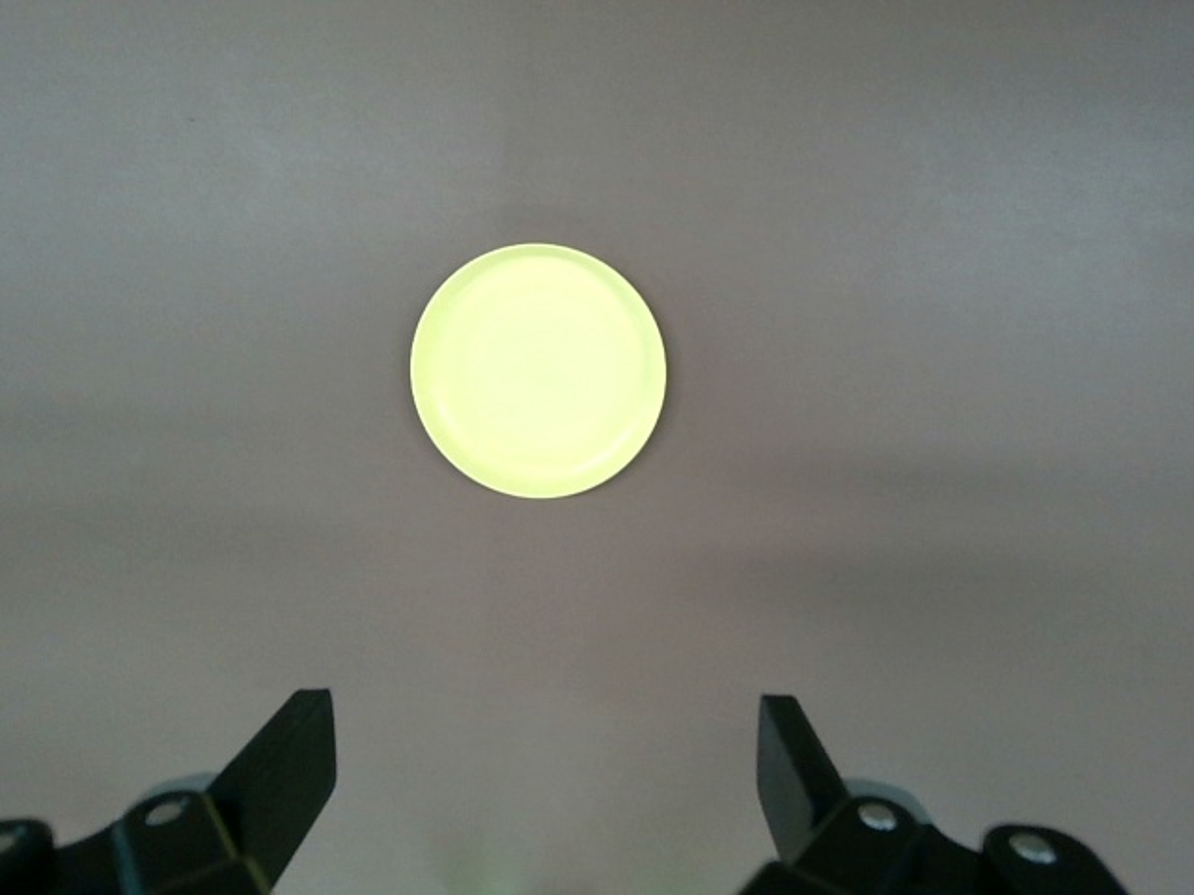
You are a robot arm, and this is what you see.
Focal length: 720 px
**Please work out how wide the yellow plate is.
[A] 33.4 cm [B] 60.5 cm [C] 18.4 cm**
C

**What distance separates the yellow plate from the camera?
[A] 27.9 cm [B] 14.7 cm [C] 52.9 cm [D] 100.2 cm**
C

